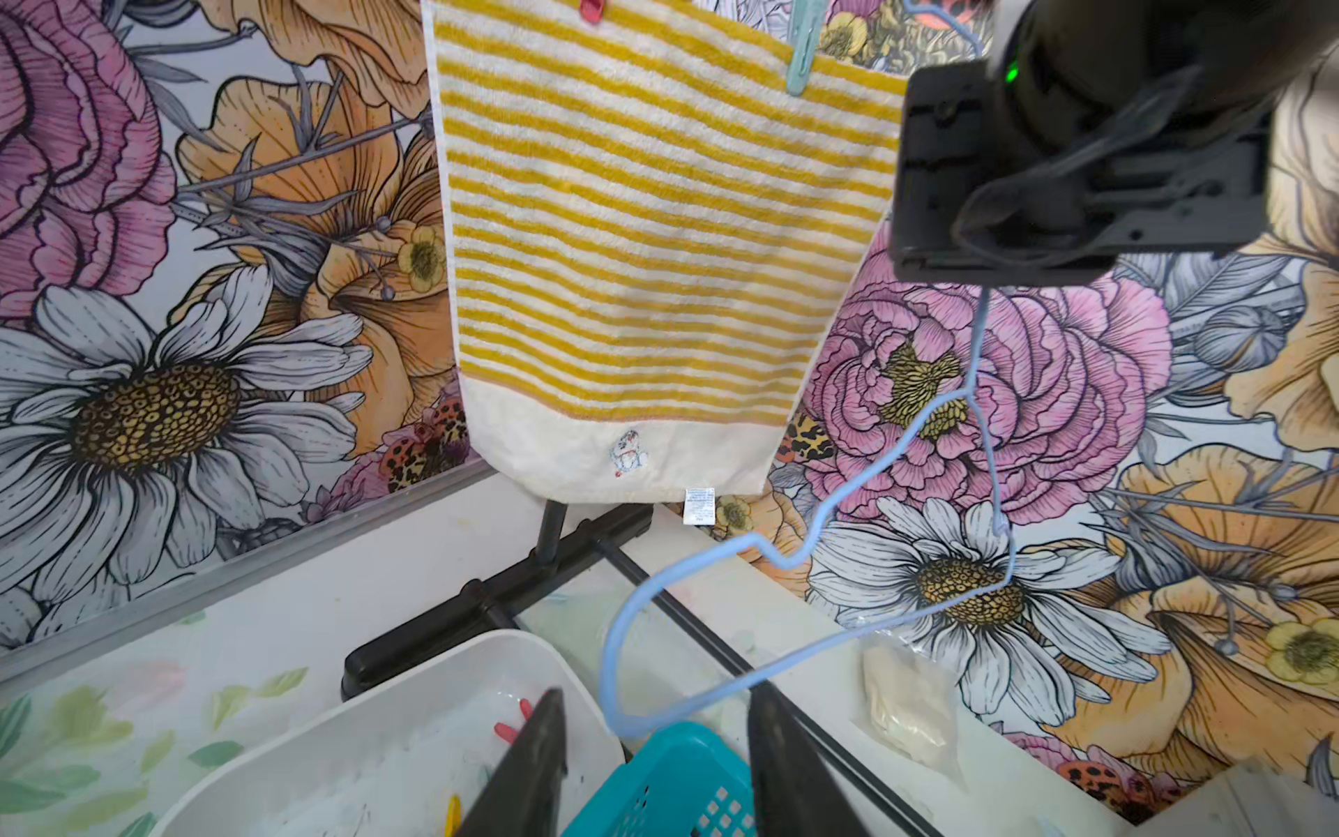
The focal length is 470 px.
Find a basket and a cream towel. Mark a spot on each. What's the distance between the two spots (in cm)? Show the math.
Basket: at (681, 792), depth ≈ 31.9 cm
Cream towel: at (667, 201), depth ≈ 27.0 cm
Offset in the image plane ≈ 35.2 cm
Depth offset = 31.9 − 27.0 = 4.9 cm
Distance = √(offset in the image plane² + depth offset²) = √(35.2² + 4.9²) = 35.5 cm
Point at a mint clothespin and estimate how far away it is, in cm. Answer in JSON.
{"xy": [797, 74], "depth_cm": 24.7}
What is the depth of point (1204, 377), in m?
0.403
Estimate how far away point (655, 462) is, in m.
0.371
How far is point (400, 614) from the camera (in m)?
0.440
